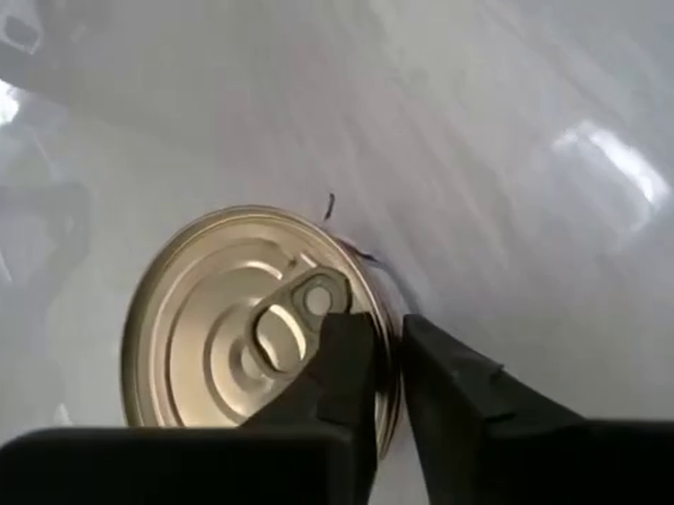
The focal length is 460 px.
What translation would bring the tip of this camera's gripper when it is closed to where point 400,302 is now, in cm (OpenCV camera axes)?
(0.8, -0.3, 3.8)

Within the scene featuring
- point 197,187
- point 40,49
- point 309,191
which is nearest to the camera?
point 309,191

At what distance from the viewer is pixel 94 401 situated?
0.677 ft

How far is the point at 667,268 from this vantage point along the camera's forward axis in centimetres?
11.5

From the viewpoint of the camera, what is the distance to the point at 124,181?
211 mm

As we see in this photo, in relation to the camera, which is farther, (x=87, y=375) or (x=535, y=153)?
(x=87, y=375)

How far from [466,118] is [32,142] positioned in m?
0.230

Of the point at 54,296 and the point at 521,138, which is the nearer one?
the point at 521,138

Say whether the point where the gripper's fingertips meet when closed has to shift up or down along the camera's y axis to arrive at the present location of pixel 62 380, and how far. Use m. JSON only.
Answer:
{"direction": "down", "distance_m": 0.042}

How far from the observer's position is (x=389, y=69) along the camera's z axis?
0.512 feet

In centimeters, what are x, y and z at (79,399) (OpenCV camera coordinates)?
(-11.9, 6.8, 21.1)

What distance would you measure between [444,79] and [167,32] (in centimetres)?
13.4

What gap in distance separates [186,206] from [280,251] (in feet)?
0.282

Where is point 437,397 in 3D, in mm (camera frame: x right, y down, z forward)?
(17, 25, 77)

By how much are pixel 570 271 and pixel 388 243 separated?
55 mm

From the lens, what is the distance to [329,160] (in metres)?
0.163

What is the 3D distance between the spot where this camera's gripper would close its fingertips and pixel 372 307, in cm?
0.7

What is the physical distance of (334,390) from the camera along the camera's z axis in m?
0.067

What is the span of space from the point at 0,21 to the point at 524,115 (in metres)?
0.306

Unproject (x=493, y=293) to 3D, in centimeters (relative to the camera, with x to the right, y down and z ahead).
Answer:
(4.6, 1.2, 13.4)

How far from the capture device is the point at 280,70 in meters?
0.177

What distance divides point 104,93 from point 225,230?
0.474 ft

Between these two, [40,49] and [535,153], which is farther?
[40,49]

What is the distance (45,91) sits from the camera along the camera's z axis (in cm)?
24.6

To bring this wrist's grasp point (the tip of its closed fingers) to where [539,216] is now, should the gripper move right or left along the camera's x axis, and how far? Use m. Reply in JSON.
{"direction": "right", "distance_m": 0.046}

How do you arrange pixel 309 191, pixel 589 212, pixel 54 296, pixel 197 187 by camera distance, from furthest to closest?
pixel 54 296, pixel 197 187, pixel 309 191, pixel 589 212

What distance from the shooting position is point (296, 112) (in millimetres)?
171
